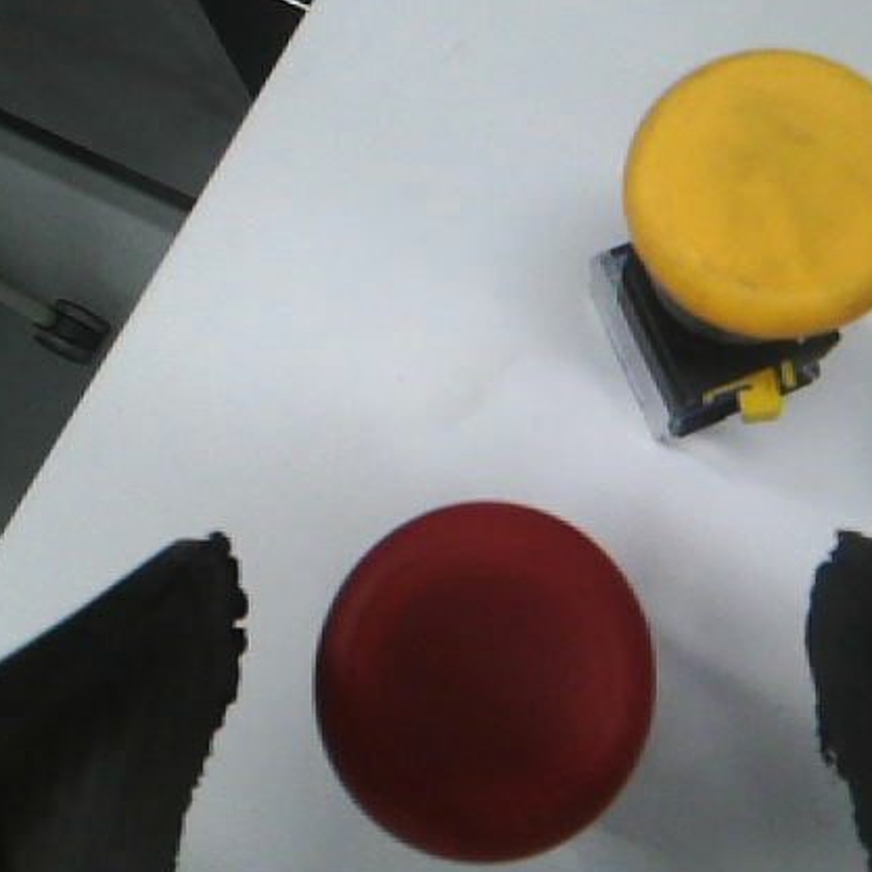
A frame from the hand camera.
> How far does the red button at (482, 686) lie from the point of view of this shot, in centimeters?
11.3 centimeters
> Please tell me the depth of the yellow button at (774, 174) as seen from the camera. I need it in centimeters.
12.8 centimeters
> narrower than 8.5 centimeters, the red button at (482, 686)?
Yes
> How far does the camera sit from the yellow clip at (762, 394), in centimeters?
16.2 centimeters
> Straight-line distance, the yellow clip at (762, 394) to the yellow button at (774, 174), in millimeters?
44 millimeters
